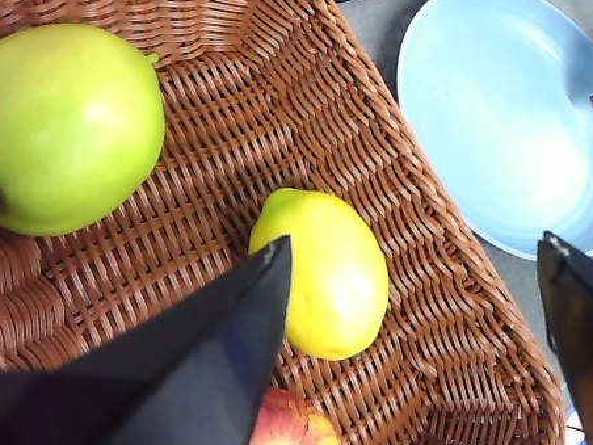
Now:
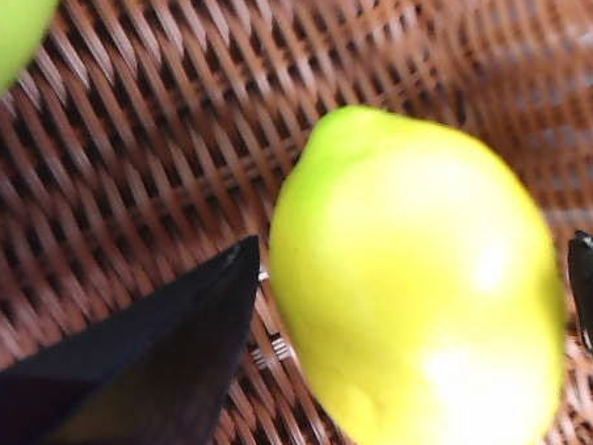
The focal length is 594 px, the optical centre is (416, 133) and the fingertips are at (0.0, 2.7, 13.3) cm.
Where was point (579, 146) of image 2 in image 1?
[387, 206]
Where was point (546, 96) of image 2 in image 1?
[369, 186]
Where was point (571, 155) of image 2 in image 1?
[384, 212]
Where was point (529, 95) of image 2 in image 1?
[363, 189]
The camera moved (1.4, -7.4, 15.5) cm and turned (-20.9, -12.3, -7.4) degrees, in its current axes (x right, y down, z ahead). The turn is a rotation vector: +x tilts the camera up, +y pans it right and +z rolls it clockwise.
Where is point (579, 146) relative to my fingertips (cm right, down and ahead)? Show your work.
Same point in image 1: (387, 206)
Lens distortion: small
With the camera's turn undone = (387, 206) rotated by (20.9, 12.3, 7.4) degrees = (522, -11)
Disparity in y = -11 - 146 = -157 px
Pixels from centre = -11 - 133 = -144 px
Depth = (focal length · move down - pixels from centre · move ahead) / disparity = (594 · (-7.4) - (-144) · 15.5) / (-157) = (-4395.6 - (-2232)) / (-157) = -2163.6 / (-157) = 13.8 cm
Right of the camera = (x - centre x) · depth / focal length = (579 - 416) · 13.8 / 594 = 3.8 cm
Down from the camera = (y - centre y) · depth / focal length = (146 - 133) · 13.8 / 594 = 0.3 cm
From the fingertips = (right, down, depth) - fingertips = (3.8, 0.3, 13.8) - (0.0, 2.7, 13.3) = (3.8, -2.4, 0.5) cm
If I closed now, would that point be between the fingertips? no
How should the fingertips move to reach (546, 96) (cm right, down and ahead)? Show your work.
Same point in image 1: (369, 186)
Lens distortion: small
With the camera's turn undone = (369, 186) rotated by (20.9, 12.3, 7.4) degrees = (507, -34)
Disparity in y = -34 - 96 = -130 px
Pixels from centre = -34 - 133 = -167 px
Depth = (focal length · move down - pixels from centre · move ahead) / disparity = (594 · (-7.4) - (-167) · 15.5) / (-130) = (-4395.6 - (-2588.5)) / (-130) = -1807.1 / (-130) = 13.9 cm
Right of the camera = (x - centre x) · depth / focal length = (546 - 416) · 13.9 / 594 = 3.0 cm
Down from the camera = (y - centre y) · depth / focal length = (96 - 133) · 13.9 / 594 = -0.9 cm
From the fingertips = (right, down, depth) - fingertips = (3.0, -0.9, 13.9) - (0.0, 2.7, 13.3) = (3.0, -3.6, 0.6) cm
If I closed now, would that point be between the fingertips? no
